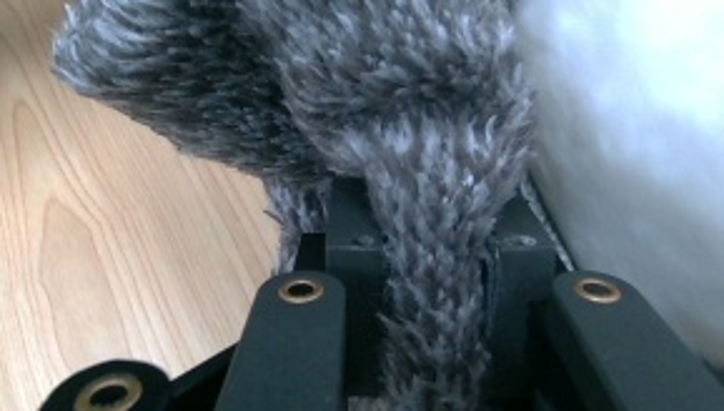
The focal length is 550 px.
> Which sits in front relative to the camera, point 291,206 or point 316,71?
Point 316,71.
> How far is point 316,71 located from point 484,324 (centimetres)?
Roughly 4 centimeters.
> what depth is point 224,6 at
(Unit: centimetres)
Roughly 8 centimeters.
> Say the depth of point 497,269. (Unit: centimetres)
Roughly 7 centimeters.
